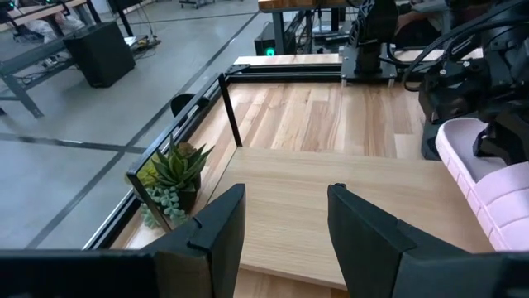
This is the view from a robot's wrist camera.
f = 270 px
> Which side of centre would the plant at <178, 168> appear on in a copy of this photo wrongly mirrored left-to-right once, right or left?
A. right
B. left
A
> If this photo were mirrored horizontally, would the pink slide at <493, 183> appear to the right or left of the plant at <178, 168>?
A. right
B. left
B
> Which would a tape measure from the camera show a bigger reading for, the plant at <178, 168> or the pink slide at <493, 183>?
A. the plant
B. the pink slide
A
